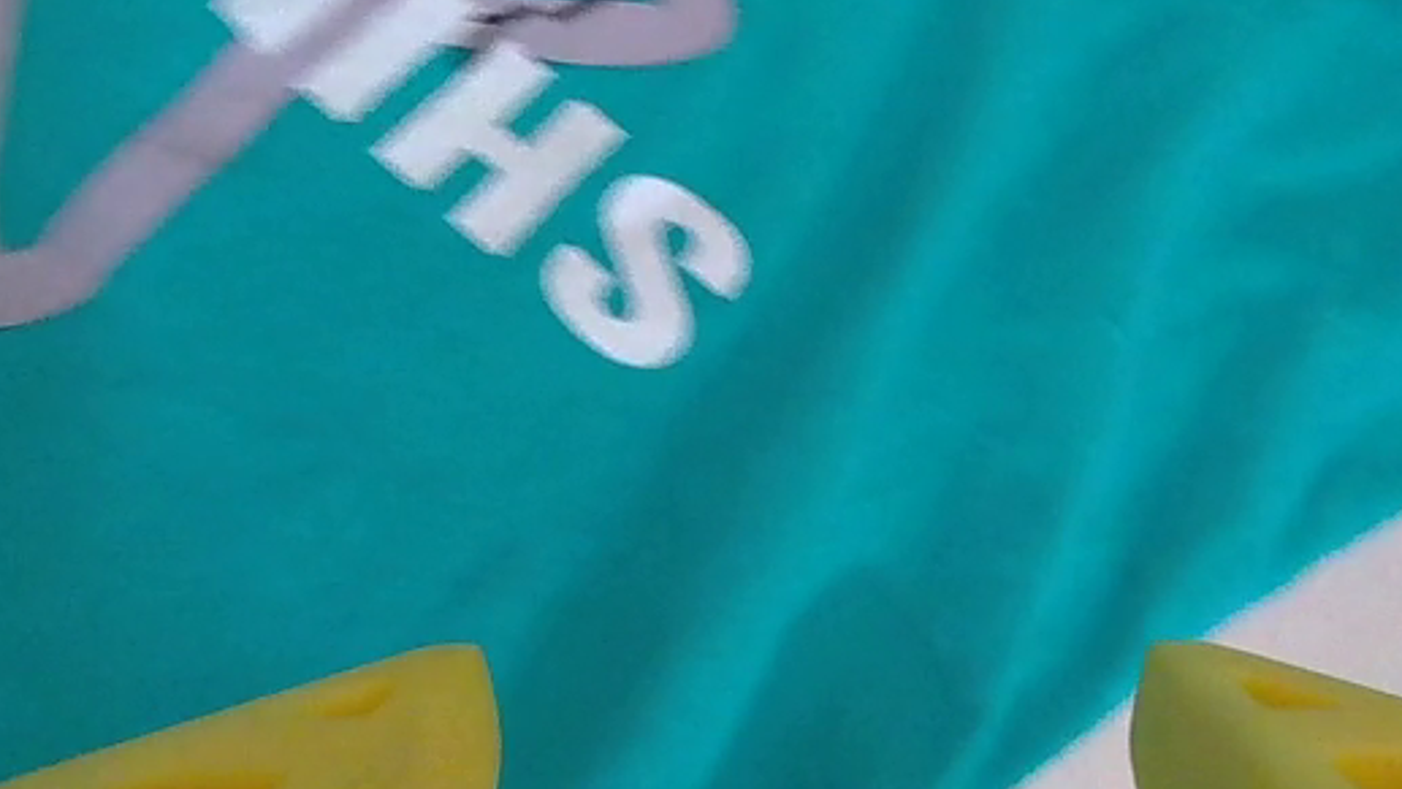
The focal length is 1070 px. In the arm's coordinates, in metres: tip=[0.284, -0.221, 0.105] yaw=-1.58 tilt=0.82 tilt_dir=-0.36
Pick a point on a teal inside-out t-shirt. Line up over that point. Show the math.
Teal inside-out t-shirt: pixel (1018, 199)
Spot straight below the gripper: (642, 675)
Offset right in the image ≈ 0.071 m
Offset up in the image ≈ 0.088 m
Image right, in the arm's axes = (cos(yaw), sin(yaw)) = (cos(-1.58), sin(-1.58)) = (-0.009, -1.000)
Image up, in the arm's axes = (-sin(yaw), cos(yaw)) = (1.000, -0.009)
Move = offset right × image right + offset up × image up = 0.071 × (-0.009, -1.000) + 0.088 × (1.000, -0.009) = (0.087, -0.072) m
New position = tip + move = (0.284, -0.221) + (0.087, -0.072) = (0.371, -0.293) m
Distance to move = √(0.087² + (-0.072)²) = 0.113 m
Lined up before the move (within 0.02 m)? 0.113 ≥ 0.02, so no
